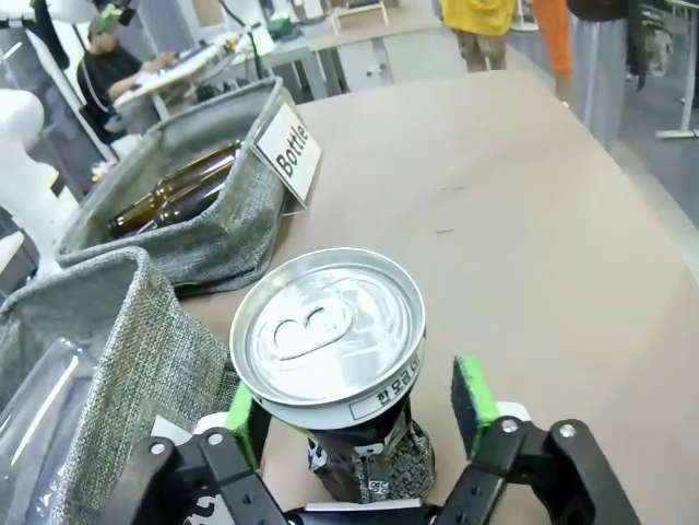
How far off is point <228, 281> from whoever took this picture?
about 33.1 centimeters

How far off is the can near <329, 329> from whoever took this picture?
about 10.4 centimeters

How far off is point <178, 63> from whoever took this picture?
about 199.0 centimeters

